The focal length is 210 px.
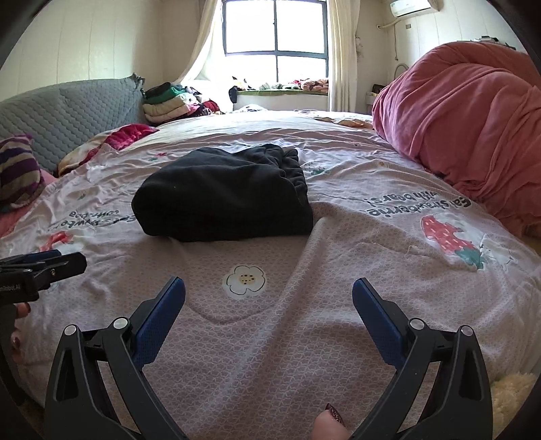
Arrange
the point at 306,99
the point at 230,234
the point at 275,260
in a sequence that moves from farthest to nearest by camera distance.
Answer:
the point at 306,99 → the point at 230,234 → the point at 275,260

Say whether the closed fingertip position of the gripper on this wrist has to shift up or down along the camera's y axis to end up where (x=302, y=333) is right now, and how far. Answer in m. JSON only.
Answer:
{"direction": "down", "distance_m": 0.032}

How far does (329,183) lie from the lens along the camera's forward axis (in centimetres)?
32.4

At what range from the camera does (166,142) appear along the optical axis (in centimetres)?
66.2

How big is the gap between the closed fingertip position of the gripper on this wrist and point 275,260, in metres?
0.046

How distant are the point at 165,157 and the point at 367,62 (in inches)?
125.48

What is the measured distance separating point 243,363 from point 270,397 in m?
0.025

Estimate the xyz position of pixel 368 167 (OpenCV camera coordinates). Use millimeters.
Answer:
(200, -110, 375)

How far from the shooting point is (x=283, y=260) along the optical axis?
0.174 meters

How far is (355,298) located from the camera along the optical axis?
10.4 cm

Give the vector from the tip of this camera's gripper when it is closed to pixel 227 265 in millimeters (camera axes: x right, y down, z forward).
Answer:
(-36, 0, 43)

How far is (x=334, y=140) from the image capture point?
1.781 ft

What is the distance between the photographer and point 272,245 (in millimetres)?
192

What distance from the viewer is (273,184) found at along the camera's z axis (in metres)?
0.188

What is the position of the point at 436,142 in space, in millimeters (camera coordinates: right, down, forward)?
(358, -169, 310)

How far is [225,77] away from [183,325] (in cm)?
303.2

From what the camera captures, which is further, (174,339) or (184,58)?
(184,58)

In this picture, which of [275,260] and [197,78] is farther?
[197,78]

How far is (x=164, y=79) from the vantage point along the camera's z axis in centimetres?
215.8

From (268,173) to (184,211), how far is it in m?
0.090

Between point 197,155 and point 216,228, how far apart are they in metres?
0.167

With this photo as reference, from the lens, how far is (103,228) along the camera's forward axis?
24.8 cm

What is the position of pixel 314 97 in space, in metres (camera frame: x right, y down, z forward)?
(0.643, -1.758, 2.522)

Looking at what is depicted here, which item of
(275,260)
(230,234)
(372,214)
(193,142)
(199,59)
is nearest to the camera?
(275,260)

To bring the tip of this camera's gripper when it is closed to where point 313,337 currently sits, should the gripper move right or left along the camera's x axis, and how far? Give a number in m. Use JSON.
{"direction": "right", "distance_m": 0.026}

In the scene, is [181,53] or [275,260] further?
[181,53]

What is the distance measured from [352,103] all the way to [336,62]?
0.640 metres
